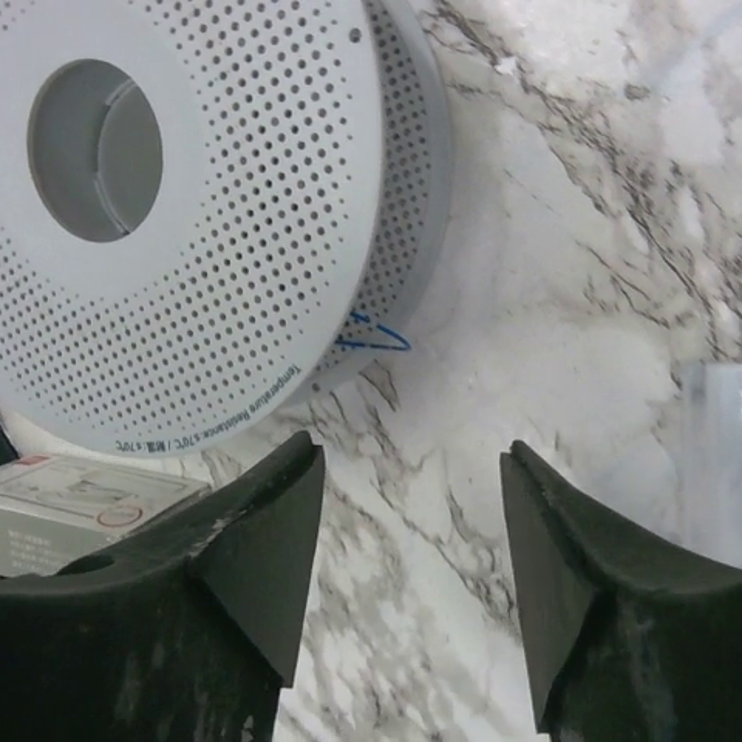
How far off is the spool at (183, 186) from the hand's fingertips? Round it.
The fingertips are 11 cm from the spool at (183, 186).
